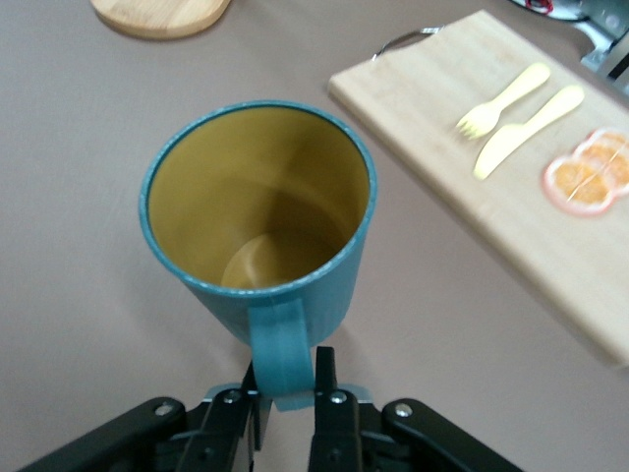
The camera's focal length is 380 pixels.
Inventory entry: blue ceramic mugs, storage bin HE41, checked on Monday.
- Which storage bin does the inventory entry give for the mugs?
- The mugs are in storage bin HE41.
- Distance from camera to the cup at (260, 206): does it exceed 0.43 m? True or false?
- false
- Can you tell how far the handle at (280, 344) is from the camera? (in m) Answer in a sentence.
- Seen from the camera, the handle at (280, 344) lies at a depth of 0.116 m.
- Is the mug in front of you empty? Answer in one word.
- Yes
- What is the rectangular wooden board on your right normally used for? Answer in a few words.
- Cutting or serving food
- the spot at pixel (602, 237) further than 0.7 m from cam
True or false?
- false
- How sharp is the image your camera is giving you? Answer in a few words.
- Slightly soft and blurry
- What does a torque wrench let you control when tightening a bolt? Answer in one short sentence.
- It lets you control how much torque is applied to the bolt.
